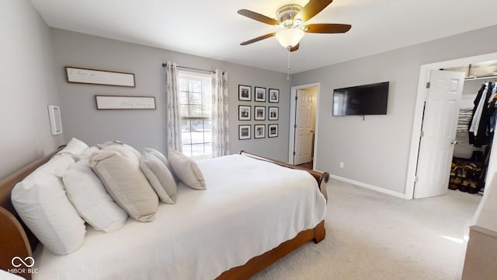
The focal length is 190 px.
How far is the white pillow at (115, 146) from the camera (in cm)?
164.0
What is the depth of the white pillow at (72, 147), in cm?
159.3
